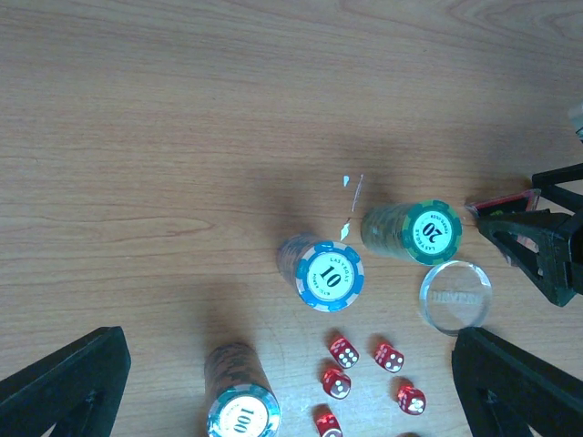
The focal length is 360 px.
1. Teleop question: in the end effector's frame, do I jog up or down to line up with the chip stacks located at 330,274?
down
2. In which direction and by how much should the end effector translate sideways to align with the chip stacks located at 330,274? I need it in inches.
right: 0.9 inches
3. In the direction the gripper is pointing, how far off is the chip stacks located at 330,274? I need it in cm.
9.6 centimetres
